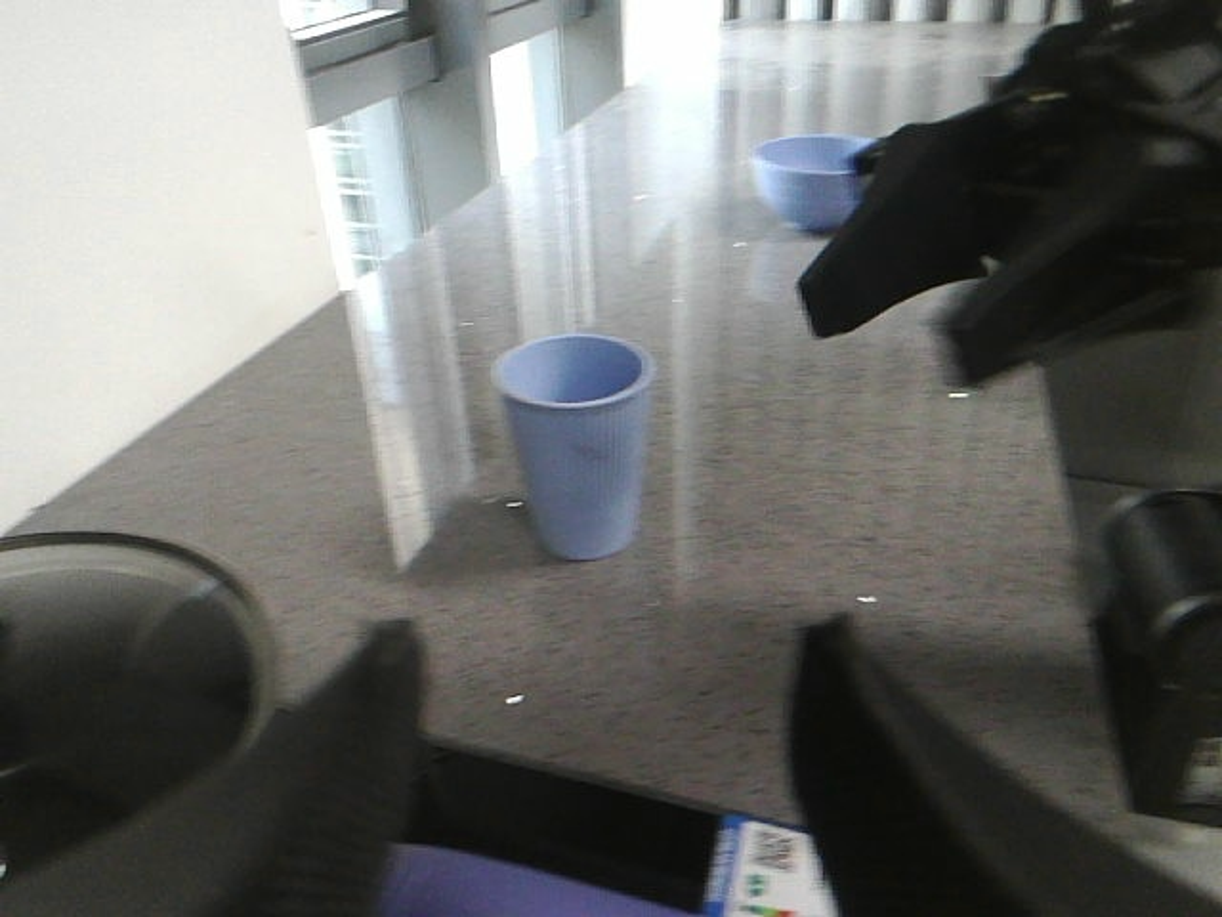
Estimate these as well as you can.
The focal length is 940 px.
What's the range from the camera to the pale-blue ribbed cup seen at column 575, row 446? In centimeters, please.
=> around 48.4 centimeters
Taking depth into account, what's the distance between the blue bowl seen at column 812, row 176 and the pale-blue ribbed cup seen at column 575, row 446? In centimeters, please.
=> around 54.2 centimeters
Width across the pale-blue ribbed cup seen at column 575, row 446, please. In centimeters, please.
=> around 7.1 centimeters
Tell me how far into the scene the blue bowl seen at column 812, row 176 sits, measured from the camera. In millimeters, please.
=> around 916 millimeters
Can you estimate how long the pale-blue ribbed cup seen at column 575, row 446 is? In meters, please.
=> around 0.127 meters
